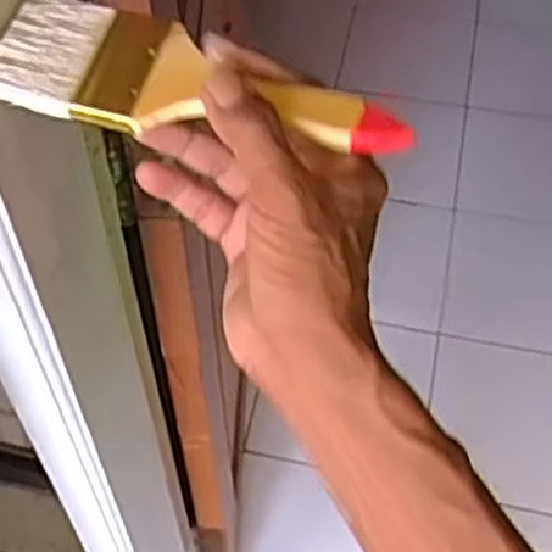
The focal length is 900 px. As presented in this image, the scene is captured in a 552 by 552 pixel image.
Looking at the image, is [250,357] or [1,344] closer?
[250,357]

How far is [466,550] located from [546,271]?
1496mm

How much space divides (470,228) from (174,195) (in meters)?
1.465

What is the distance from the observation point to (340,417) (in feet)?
1.158

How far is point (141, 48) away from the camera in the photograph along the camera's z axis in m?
0.384

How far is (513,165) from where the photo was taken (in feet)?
6.988

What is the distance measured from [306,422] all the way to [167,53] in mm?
166

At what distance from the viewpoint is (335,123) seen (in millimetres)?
367

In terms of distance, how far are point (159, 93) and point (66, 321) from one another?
20.8 centimetres

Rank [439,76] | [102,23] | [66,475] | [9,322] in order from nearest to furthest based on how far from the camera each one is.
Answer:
[102,23] < [9,322] < [66,475] < [439,76]

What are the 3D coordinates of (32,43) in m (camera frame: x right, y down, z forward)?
(-0.106, -0.101, 0.384)

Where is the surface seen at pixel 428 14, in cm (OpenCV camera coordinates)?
(37.7, -64.8, 221.6)

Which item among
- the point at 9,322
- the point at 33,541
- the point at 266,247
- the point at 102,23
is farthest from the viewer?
the point at 33,541

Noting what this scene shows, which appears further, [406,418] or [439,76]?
[439,76]

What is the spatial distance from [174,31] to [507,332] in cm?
147.0

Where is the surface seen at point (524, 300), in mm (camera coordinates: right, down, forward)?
(476, 45, 1762)

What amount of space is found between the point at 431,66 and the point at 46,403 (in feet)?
5.616

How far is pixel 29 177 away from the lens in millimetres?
456

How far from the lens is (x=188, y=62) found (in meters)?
0.383

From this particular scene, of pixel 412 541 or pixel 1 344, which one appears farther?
pixel 1 344

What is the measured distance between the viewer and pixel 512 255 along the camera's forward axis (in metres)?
1.787

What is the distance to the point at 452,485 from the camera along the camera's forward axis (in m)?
0.347

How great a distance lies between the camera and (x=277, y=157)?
349 millimetres
